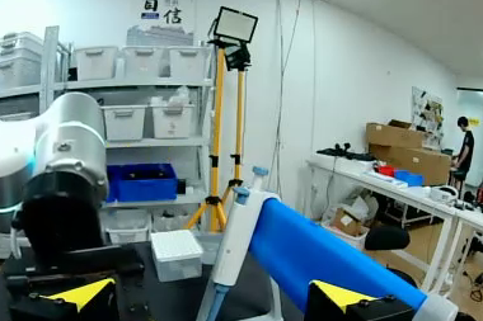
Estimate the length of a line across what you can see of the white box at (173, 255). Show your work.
Real span ≈ 10.6 cm
Edge pixels: (154, 258), (202, 251)
Span in pixels = sqrt((202 - 154)^2 + (258 - 251)^2) = 49 px
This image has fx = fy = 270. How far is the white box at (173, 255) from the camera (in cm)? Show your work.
Distance from the camera = focal length * real span / span in pixels = 270 * 10.6 / 49 = 58.4 cm
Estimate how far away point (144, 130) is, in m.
1.776
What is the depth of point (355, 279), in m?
0.159
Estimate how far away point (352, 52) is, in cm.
262.5
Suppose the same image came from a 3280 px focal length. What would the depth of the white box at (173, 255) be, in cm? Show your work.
Distance from the camera = focal length * real span / span in pixels = 3280 * 10.6 / 49 = 709.6 cm
